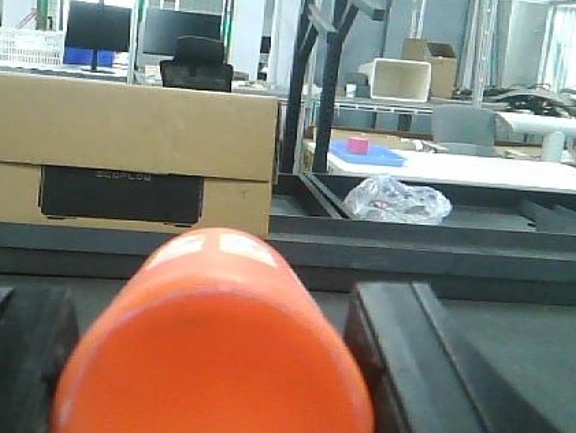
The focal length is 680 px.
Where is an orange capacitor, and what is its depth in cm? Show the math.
Position in the image: (214, 382)
Edges: (69, 362), (355, 362)
Size in pixels = 355 - 69 = 286 px
Real size: about 3.7 cm
Distance = focal length * real size / size in pixels = 680 * 3.7 / 286 = 8.8 cm
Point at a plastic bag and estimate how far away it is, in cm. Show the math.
Position in the image: (382, 200)
Edges: (348, 196), (450, 203)
Size in pixels = sqrt((450 - 348)^2 + (203 - 196)^2) = 102 px
Real size: about 24.5 cm
Distance = focal length * real size / size in pixels = 680 * 24.5 / 102 = 163.3 cm
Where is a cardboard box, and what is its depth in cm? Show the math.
Position in the image: (74, 152)
Edges: (114, 227), (124, 85)
Size in pixels = sqrt((124 - 114)^2 + (227 - 85)^2) = 142 px
Real size: about 20.7 cm
Distance = focal length * real size / size in pixels = 680 * 20.7 / 142 = 99.1 cm
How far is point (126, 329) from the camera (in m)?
0.09
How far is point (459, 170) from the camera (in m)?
2.22
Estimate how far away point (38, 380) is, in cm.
8.3
